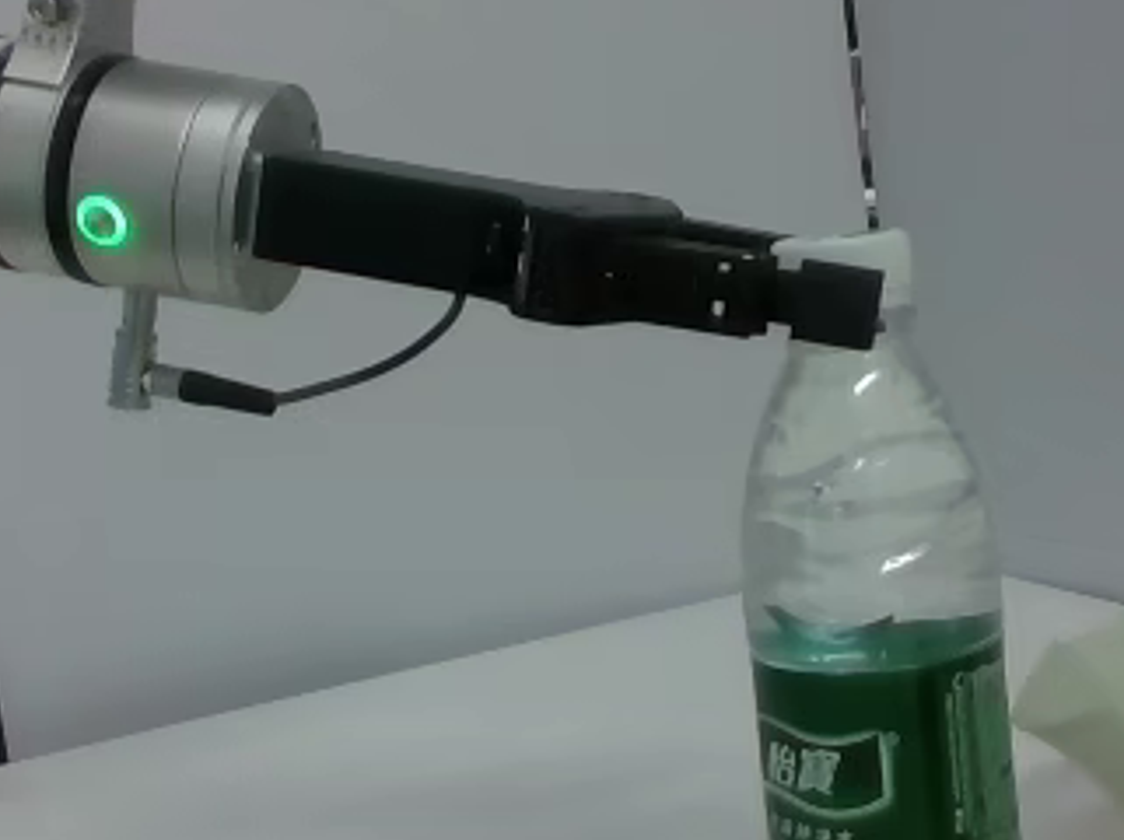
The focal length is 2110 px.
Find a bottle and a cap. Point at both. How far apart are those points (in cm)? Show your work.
Bottle: at (870, 554), depth ≈ 47.0 cm
Cap: at (884, 250), depth ≈ 47.5 cm
Difference in the image plane ≈ 6.8 cm
Depth difference = 47.5 − 47.0 = 0.5 cm
Straight-line distance = √(difference in the image plane² + depth difference²) = √(6.8² + 0.5²) = 6.8 cm
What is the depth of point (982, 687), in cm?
47.9
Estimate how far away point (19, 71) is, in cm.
49.5
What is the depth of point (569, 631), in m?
0.91
